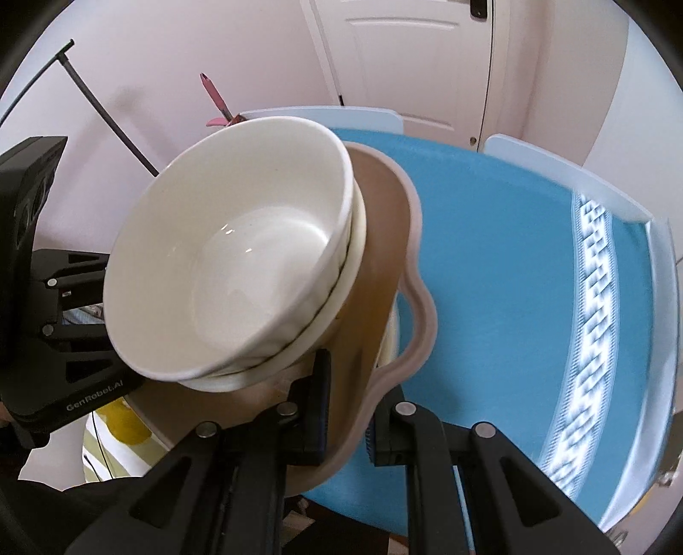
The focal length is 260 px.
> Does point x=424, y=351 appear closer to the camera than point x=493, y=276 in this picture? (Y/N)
Y.
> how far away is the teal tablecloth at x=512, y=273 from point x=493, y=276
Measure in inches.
0.7 in.
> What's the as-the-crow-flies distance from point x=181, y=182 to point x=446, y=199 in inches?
8.1 in.
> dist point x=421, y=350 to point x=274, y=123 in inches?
4.8 in.
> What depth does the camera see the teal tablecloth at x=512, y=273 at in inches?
6.7 in.
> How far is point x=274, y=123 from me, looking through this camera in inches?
4.3 in.
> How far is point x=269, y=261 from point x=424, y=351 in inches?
3.8 in.
